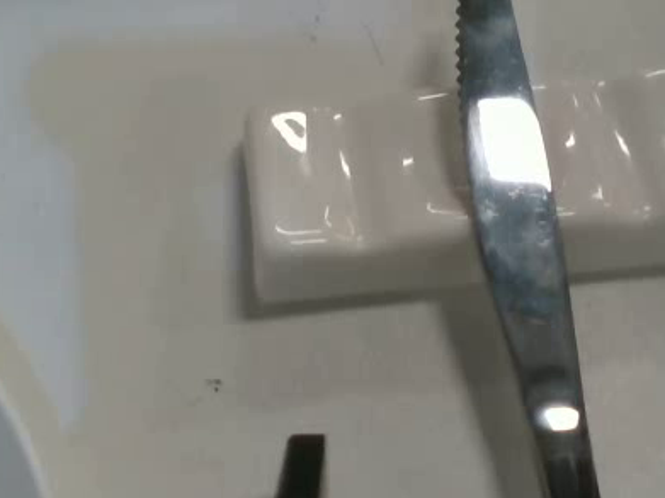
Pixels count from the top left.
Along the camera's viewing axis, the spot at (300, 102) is 23 centimetres out.
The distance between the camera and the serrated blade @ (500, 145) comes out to 20 centimetres.
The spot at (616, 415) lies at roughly 20 centimetres from the camera.
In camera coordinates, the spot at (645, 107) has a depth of 21 centimetres.
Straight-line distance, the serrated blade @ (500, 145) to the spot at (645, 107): 3 centimetres.
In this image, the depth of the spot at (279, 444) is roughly 20 centimetres.
